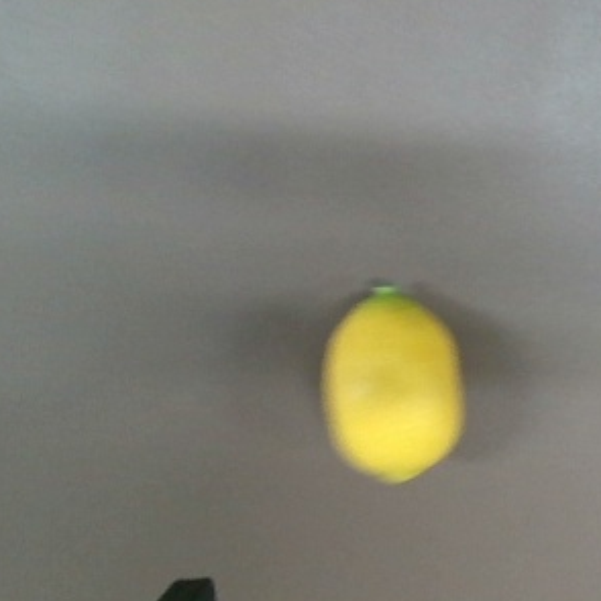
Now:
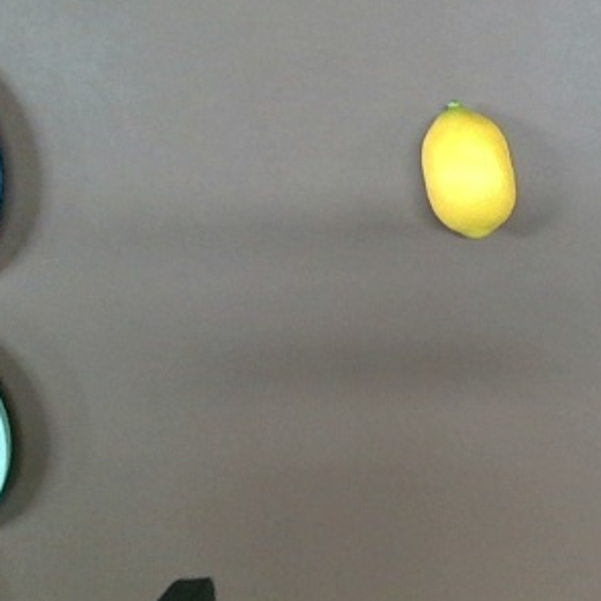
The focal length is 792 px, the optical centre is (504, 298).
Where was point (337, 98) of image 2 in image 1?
[219, 259]
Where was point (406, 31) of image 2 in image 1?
[325, 179]
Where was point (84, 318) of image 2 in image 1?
out of view
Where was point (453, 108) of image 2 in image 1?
[381, 297]
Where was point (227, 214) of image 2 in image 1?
[50, 396]
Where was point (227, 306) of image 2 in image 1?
[43, 516]
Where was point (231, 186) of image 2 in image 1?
[58, 359]
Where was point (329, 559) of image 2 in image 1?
out of view
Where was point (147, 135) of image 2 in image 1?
out of view
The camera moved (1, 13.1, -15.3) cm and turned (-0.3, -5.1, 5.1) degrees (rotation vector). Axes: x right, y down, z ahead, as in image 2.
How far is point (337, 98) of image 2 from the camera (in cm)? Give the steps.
Same point in image 1: (219, 259)
Lens distortion: small
Corrected for the turn = (219, 259) rotated by (0.3, 5.1, -5.1) degrees = (294, 278)
Parallax in y = 278 - 98 = 180 px
Pixels from centre = 278 - 298 = -20 px
Depth = (focal length * move down - pixels from centre * move ahead) / parallax = (792 * 13.1 - (-20) * (-15.3)) / 180 = (10375.2 - 306) / 180 = 10069.2 / 180 = 55.9 cm
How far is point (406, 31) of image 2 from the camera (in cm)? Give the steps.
Same point in image 1: (325, 179)
Lens distortion: small
Corrected for the turn = (325, 179) rotated by (0.3, 5.1, -5.1) degrees = (388, 190)
Parallax in y = 190 - 31 = 159 px
Pixels from centre = 190 - 298 = -108 px
Depth = (focal length * move down - pixels from centre * move ahead) / parallax = (792 * 13.1 - (-108) * (-15.3)) / 159 = (10375.2 - 1652.4) / 159 = 8722.8 / 159 = 54.9 cm
